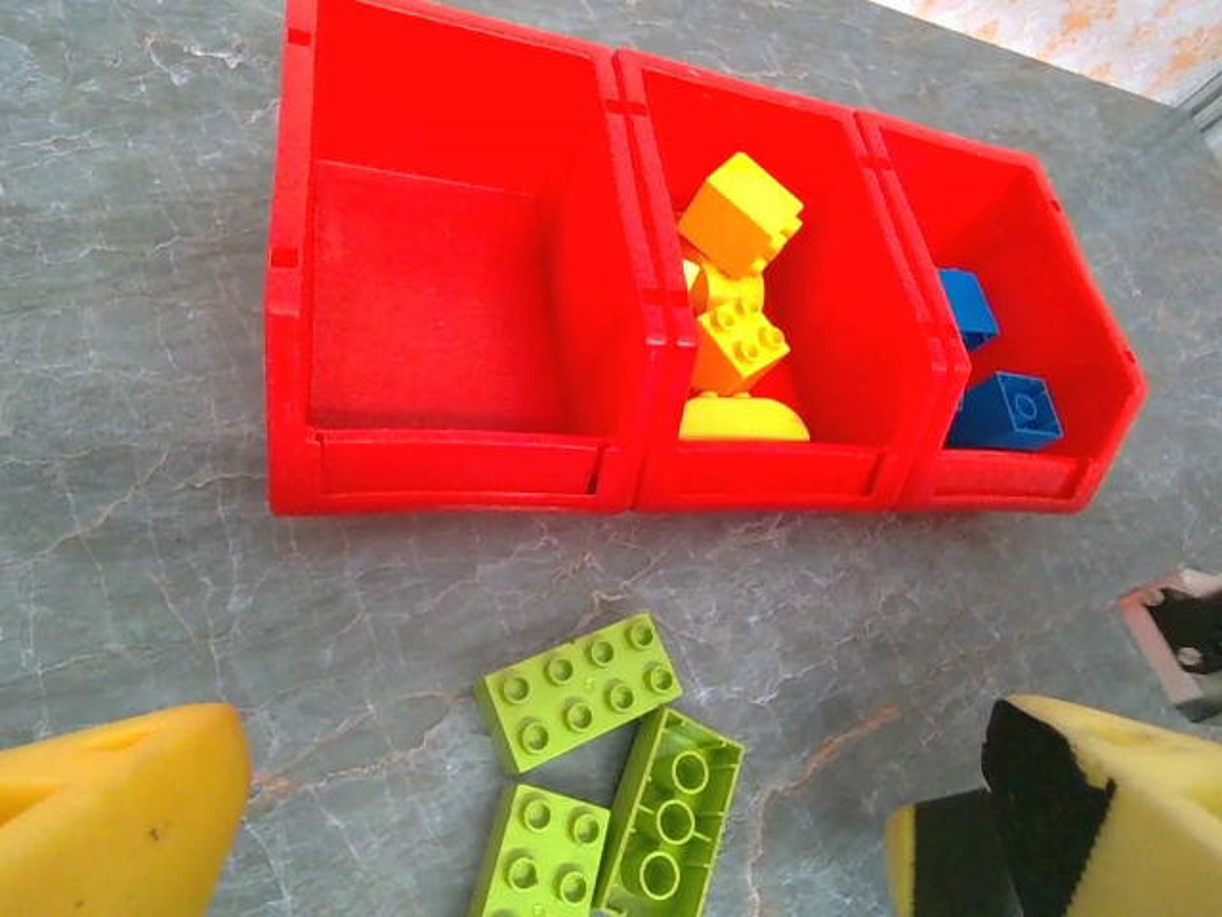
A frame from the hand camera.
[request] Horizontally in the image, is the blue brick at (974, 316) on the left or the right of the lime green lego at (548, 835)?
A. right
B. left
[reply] A
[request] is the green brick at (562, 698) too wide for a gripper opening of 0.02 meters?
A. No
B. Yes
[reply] B
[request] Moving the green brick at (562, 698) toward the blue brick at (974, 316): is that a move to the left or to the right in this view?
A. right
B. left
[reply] A
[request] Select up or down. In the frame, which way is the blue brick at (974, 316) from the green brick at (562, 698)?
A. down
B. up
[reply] B
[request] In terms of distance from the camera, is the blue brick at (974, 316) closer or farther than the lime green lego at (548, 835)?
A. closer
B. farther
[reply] B
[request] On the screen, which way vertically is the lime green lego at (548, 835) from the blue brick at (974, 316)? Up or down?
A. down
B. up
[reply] A
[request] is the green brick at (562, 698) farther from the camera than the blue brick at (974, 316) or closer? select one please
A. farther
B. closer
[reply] B
